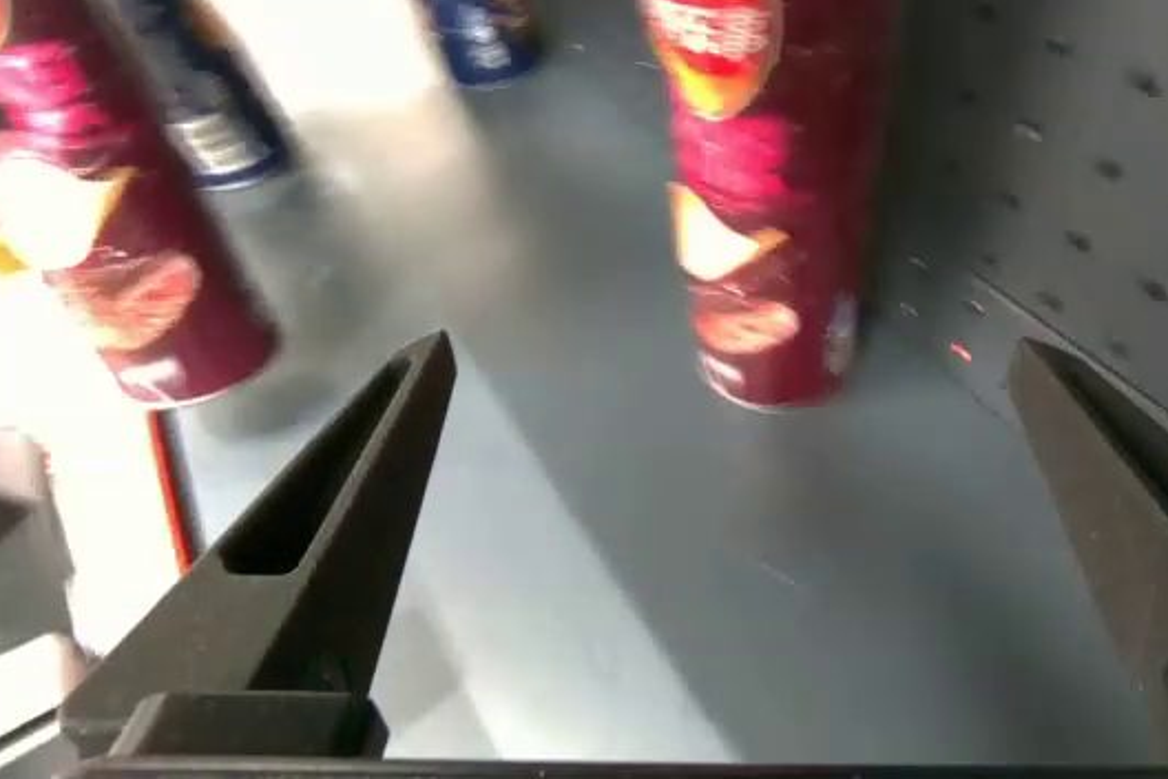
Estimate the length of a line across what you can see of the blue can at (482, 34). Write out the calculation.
Real size ≈ 6.2 cm
Opposite edges: (436, 34), (536, 34)
Size in pixels = 536 - 436 = 100 px
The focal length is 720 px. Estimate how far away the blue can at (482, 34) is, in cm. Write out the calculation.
Distance = focal length · real size / size in pixels = 720 · 6.2 / 100 = 44.6 cm
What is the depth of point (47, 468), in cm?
51.4
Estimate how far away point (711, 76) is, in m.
0.184
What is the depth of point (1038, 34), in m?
0.187
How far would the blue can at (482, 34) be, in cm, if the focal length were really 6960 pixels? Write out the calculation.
Distance = focal length · real size / size in pixels = 6960 · 6.2 / 100 = 431.5 cm
